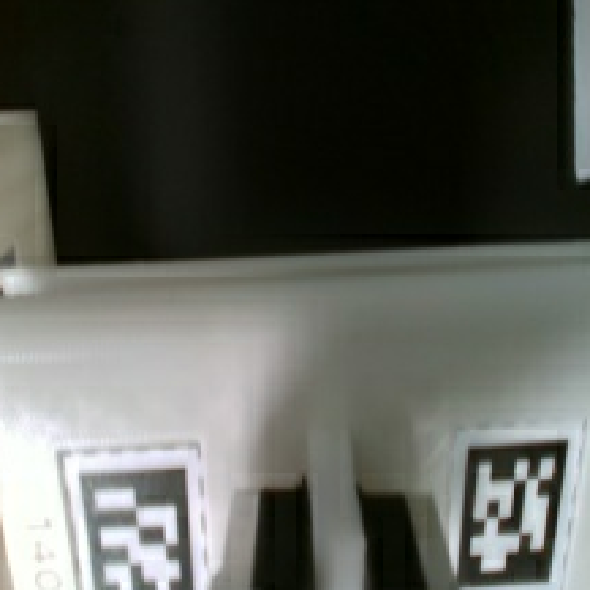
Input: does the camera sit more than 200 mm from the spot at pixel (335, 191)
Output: No.
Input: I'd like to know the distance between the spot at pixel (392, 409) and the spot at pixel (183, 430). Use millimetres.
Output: 40 mm.
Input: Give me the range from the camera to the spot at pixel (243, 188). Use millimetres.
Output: 130 mm.
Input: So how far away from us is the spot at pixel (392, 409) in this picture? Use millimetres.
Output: 81 mm.
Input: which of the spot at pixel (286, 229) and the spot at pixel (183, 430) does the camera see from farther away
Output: The spot at pixel (286, 229).
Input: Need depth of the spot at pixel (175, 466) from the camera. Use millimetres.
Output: 83 mm.
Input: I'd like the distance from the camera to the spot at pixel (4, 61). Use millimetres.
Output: 125 mm.
